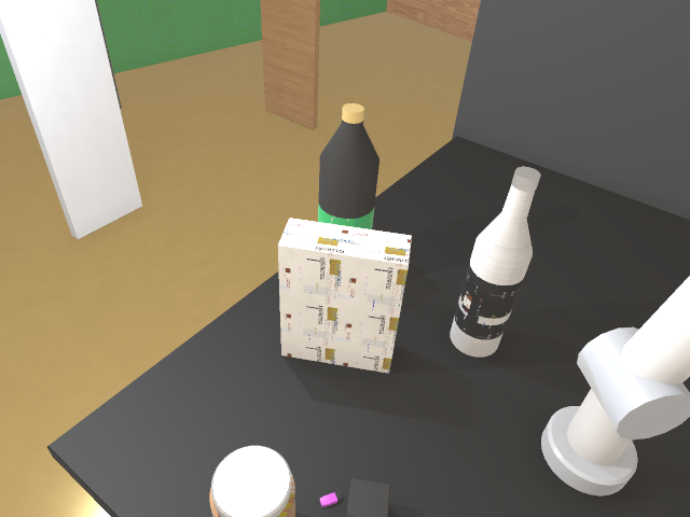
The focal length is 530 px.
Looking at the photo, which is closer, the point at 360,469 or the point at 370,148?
the point at 360,469

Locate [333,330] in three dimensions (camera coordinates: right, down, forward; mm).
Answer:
(-16, 99, 726)

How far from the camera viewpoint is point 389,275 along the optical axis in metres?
0.65

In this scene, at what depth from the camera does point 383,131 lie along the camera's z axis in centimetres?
278.2

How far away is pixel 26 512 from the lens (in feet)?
4.01

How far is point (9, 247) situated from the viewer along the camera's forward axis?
75.63 inches

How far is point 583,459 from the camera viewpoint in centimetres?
64.3

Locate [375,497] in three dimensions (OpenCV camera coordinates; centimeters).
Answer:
(3.4, 26.4, 58.3)

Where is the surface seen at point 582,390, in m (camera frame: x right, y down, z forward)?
(0.345, 0.192, 0.764)

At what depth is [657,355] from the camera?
1.730ft

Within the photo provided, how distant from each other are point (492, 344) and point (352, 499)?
32.6 cm

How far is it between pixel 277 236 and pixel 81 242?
0.73 meters

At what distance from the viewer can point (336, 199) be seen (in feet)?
2.53

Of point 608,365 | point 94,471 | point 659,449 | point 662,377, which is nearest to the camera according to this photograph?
point 662,377

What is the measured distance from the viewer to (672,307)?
51.5 cm

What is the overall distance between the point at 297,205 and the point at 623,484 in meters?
1.75

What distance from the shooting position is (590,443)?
62.4 centimetres

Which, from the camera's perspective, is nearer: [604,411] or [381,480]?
[604,411]

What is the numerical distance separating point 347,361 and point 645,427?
0.38 m

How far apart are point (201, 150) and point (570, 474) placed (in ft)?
7.42

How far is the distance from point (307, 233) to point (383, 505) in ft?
1.07

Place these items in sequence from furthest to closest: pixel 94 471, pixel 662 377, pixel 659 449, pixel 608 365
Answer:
1. pixel 659 449
2. pixel 94 471
3. pixel 608 365
4. pixel 662 377
